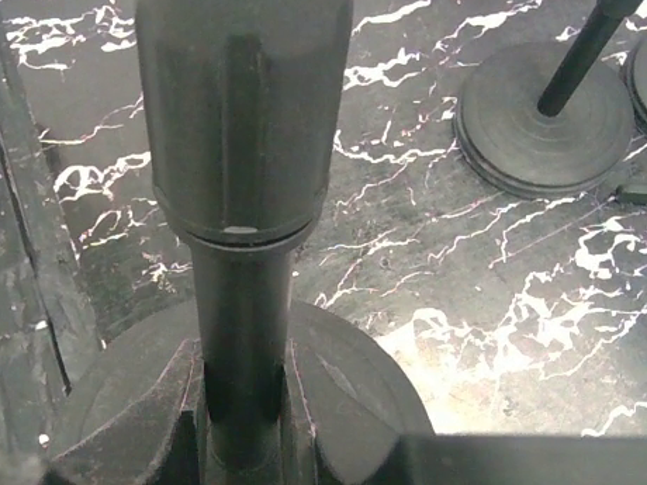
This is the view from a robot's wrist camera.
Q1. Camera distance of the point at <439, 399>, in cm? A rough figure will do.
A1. about 38 cm

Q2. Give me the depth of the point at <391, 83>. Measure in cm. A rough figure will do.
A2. about 46 cm

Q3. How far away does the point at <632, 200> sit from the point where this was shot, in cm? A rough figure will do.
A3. about 42 cm

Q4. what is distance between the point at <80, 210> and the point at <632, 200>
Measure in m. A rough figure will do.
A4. about 0.38 m

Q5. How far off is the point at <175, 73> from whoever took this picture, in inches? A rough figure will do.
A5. about 3 in

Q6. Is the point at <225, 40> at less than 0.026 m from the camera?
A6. no

